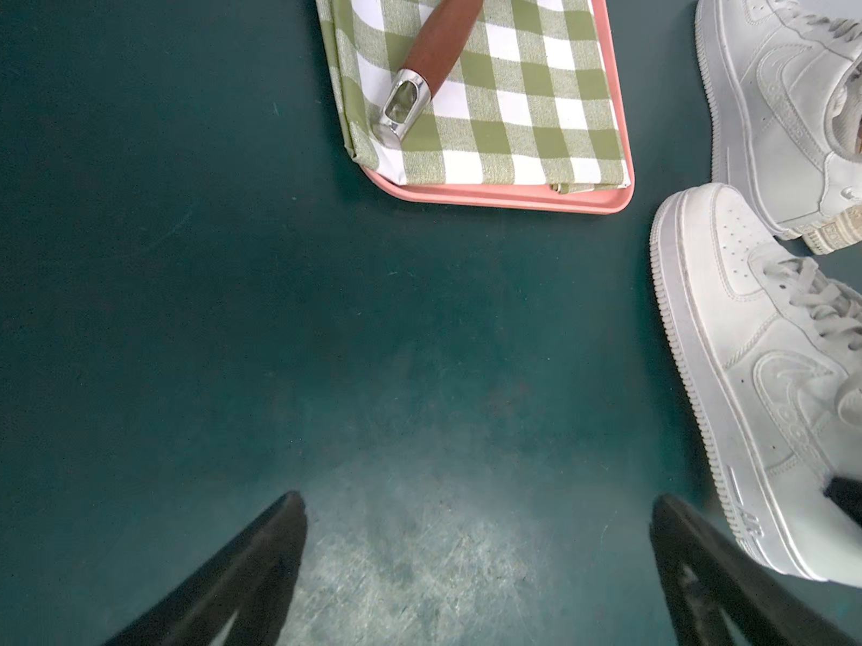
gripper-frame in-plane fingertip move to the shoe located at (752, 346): right by 19.2 centimeters, down by 4.6 centimeters
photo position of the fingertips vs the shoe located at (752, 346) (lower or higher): lower
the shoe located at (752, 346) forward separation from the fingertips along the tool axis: 15.8 centimeters
